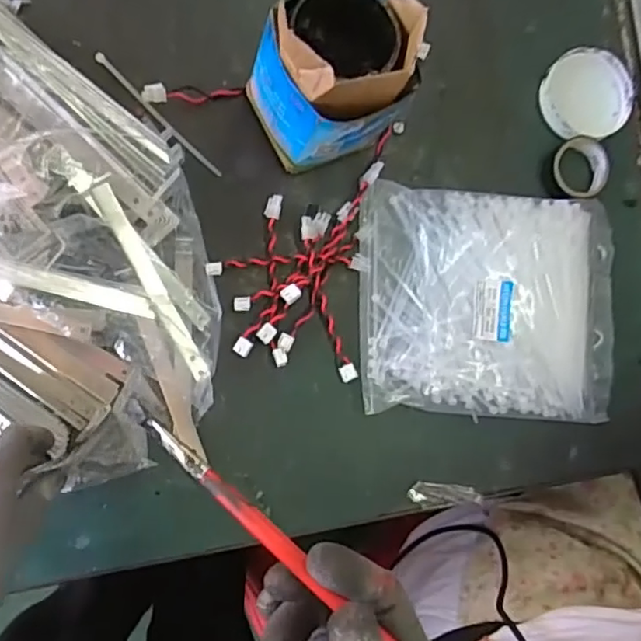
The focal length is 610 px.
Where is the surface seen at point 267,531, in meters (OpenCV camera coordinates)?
(-0.026, 0.101, 0.283)

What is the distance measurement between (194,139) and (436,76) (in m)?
0.239

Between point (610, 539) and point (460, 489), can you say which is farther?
point (610, 539)

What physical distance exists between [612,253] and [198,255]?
1.305 feet

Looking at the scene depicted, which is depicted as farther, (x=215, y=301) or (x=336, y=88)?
(x=215, y=301)

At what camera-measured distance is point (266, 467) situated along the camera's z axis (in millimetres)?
535

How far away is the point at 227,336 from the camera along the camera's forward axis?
527mm

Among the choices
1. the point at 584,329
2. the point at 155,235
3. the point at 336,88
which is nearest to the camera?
the point at 336,88

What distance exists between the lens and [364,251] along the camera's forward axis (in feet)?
1.855

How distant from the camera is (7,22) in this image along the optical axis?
0.465 metres

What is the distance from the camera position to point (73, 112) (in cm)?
46.5

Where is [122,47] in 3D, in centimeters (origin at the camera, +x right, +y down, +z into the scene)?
(-17.7, -24.1, 54.5)

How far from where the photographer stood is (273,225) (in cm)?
55.1

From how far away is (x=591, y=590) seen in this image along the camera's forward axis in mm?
588

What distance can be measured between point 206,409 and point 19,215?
8.17 inches

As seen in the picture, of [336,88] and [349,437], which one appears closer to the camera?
[336,88]

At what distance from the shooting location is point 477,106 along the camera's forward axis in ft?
2.053

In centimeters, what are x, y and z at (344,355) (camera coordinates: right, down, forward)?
(2.0, 3.2, 55.0)

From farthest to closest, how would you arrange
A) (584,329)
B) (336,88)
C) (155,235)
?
(584,329) → (155,235) → (336,88)

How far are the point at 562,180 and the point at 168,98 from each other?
375 millimetres

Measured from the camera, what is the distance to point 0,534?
37.8cm

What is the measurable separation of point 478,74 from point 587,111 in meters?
0.110

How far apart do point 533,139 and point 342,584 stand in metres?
0.506
